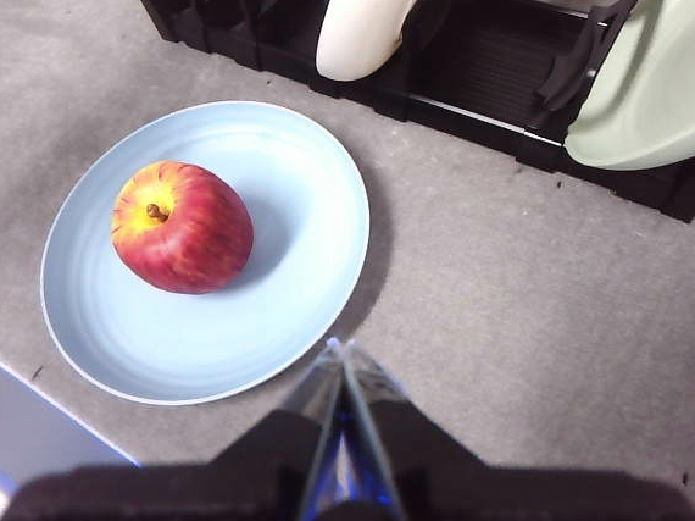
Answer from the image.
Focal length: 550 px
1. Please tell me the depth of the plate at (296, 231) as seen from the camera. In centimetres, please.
33.9 centimeters or so.
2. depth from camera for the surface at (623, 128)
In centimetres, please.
About 30.6 centimeters from the camera.
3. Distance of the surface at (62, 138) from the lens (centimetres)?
Approximately 40.8 centimeters.
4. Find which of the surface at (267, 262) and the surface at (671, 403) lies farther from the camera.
That would be the surface at (267, 262).
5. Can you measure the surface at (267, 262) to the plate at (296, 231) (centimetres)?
Looks like 2.7 centimeters.
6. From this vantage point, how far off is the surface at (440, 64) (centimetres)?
It's roughly 37.5 centimeters from the lens.
